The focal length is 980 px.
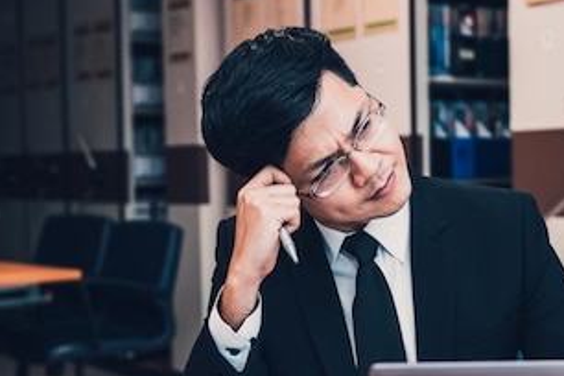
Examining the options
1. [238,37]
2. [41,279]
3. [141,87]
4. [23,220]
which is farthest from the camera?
[23,220]

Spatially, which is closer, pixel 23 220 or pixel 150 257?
pixel 150 257

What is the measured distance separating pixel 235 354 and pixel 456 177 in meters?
2.73

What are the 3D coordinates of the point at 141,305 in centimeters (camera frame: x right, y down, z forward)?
(-61, 50, 427)

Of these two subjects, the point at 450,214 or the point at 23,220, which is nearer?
the point at 450,214

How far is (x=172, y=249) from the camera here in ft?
13.4

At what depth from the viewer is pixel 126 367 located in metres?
5.94

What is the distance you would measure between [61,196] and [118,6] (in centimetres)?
145

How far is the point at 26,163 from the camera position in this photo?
278 inches

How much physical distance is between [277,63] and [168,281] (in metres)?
2.67

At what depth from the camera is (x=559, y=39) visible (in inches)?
134

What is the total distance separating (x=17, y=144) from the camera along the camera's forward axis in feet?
23.7

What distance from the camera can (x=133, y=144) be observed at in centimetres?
589

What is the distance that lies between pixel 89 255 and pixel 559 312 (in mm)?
3260

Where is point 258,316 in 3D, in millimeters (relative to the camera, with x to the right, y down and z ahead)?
(-34, 193, 1478)

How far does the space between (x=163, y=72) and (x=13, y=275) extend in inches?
93.5

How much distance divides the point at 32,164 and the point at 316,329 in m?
5.73

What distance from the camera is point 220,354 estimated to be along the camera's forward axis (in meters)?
1.49

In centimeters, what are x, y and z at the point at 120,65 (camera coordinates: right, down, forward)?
(-95, -72, 583)

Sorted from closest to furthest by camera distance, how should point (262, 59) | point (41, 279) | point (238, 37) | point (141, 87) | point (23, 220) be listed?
point (262, 59) < point (41, 279) < point (238, 37) < point (141, 87) < point (23, 220)

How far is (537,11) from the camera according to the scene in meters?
3.48

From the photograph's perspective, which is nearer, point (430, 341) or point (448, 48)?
point (430, 341)

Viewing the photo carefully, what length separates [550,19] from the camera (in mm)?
3431
